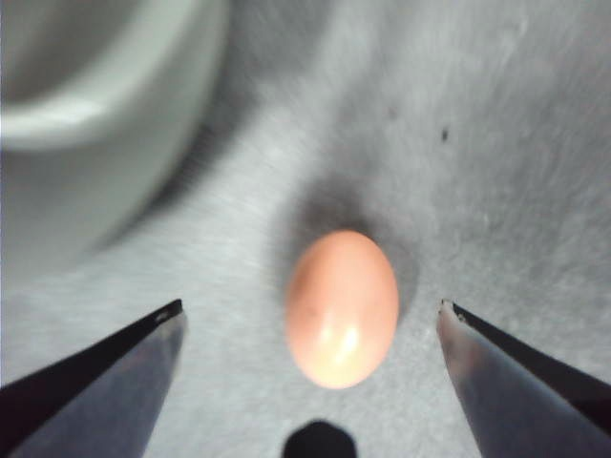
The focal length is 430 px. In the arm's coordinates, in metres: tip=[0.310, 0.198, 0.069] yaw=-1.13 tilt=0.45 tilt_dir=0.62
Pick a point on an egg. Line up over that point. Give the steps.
Egg: pixel (343, 307)
Where the gripper would land: (317, 303)
Offset right in the picture ≈ 0.009 m
Offset up in the picture ≈ -0.001 m
Picture right, in the arm's axes = (cos(yaw), sin(yaw)) = (cos(-1.13), sin(-1.13)) = (0.427, -0.904)
Picture up, in the arm's axes = (-sin(yaw), cos(yaw)) = (0.904, 0.427)
Move = offset right · picture right + offset up · picture up = 0.009 · (0.427, -0.904) + (-0.001) · (0.904, 0.427) = (0.003, -0.009) m
Target = tip + move = (0.310, 0.198) + (0.003, -0.009) = (0.313, 0.189) m
Distance to move = √(0.003² + (-0.009)²) = 0.009 m
Lined up to begin with (within 0.02 m)? 0.009 < 0.02, so yes
